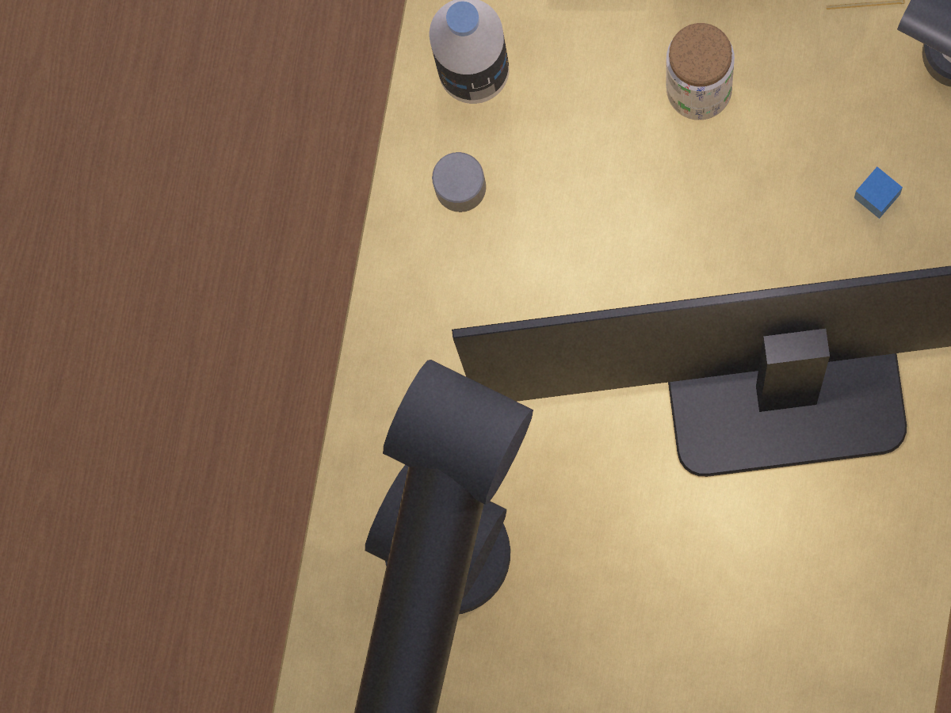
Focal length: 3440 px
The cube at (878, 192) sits three hundred twenty-nine centimetres from the camera.
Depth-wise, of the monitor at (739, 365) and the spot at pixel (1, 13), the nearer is the monitor at (739, 365).
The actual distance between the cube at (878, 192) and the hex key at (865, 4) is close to twenty centimetres.
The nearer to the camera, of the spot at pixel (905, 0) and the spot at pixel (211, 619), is the spot at pixel (905, 0).
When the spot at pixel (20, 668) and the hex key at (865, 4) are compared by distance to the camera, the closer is the hex key at (865, 4).
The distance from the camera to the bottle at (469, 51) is three hundred twenty-one centimetres.
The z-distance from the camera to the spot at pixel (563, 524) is three hundred twenty-nine centimetres.
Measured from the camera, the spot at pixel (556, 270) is three hundred thirty-three centimetres away.
